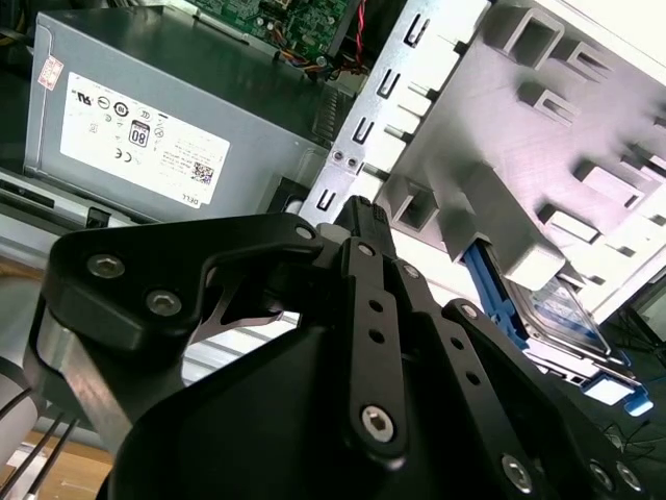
The distance from the camera to the spot at (508,213) is two hundred eighty-seven millimetres.
Straight-line distance, the disk at (562,318) to the spot at (344,377): two hundred ninety-four millimetres.
Measured from the camera, the disk at (562,318) is three hundred six millimetres away.
As for the spot at (650,368) and the spot at (63,130), the farther away is the spot at (650,368).
The spot at (145,42) lies at a distance from the spot at (508,213) of about two hundred forty-six millimetres.
The depth of the spot at (631,310) exceeds that of the spot at (546,17) by one thousand forty-four millimetres.
